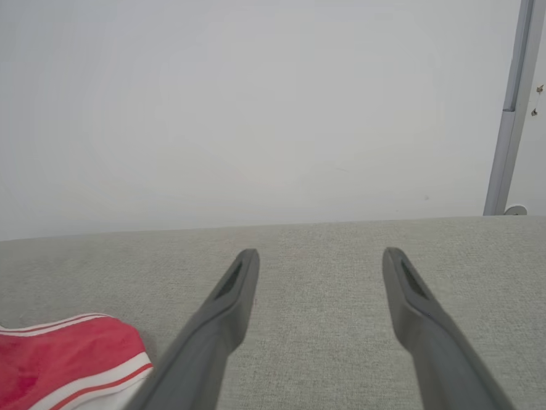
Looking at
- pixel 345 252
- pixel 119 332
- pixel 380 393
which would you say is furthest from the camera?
pixel 345 252

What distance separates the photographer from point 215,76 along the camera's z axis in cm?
48.7

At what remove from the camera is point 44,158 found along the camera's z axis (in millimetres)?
616

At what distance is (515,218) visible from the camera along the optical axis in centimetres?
35.1

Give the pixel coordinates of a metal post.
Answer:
(512, 106)

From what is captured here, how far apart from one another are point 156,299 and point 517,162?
62.3cm

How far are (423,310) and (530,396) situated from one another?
186 mm

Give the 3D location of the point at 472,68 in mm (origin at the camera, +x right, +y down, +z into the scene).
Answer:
(296, -204, 413)

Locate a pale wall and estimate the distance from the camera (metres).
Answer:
(228, 106), 0.507 metres

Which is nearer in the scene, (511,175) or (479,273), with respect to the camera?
(479,273)

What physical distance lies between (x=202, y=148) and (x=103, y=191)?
227 millimetres

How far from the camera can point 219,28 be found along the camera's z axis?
0.45 metres

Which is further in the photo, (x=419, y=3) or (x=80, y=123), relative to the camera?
(x=80, y=123)

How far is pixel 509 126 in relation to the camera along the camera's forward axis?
474 mm

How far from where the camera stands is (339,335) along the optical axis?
0.780 feet

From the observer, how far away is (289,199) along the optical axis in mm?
564

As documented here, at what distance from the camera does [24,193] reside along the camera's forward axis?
664 mm

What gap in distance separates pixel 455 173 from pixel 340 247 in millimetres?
296

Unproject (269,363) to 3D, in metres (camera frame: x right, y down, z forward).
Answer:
(-0.002, 0.118, 0.229)

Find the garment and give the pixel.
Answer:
(43, 365)
